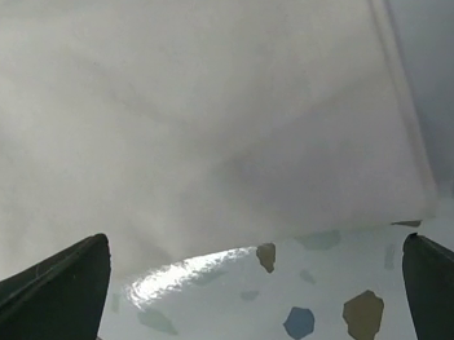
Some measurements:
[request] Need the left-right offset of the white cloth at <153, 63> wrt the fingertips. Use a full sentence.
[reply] The lateral offset of the white cloth at <153, 63> from the gripper fingertips is 4 cm to the left.
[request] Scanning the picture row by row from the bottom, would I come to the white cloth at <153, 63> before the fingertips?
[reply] No.
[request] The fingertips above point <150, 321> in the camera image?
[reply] Yes.
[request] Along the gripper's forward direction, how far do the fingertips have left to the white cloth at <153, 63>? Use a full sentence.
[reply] Looking down the gripper's axis, the fingertips are behind the white cloth at <153, 63> by 6 cm.
